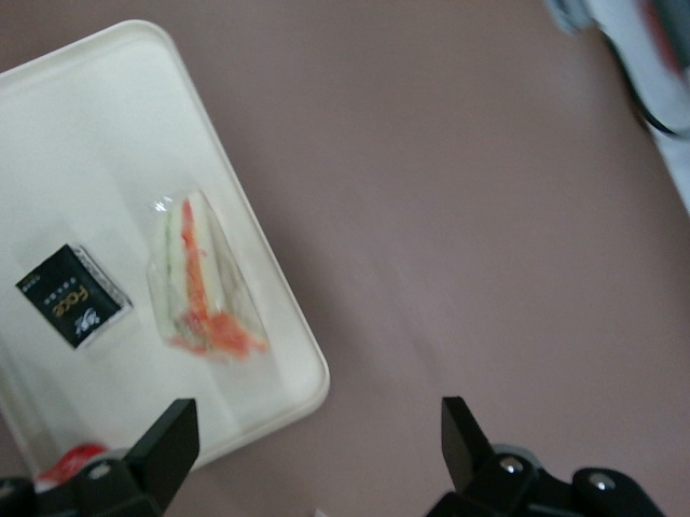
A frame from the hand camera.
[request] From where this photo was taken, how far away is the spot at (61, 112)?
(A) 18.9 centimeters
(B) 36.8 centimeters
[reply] B
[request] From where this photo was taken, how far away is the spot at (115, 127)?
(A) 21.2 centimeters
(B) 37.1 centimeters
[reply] B
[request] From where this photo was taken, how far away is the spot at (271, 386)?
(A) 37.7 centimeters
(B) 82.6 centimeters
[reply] A
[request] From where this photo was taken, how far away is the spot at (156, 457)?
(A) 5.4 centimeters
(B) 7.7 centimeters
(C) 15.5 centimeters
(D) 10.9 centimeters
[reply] D
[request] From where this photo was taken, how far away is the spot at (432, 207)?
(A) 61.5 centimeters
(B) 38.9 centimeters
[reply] B
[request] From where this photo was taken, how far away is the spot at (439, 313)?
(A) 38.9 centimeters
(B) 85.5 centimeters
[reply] A
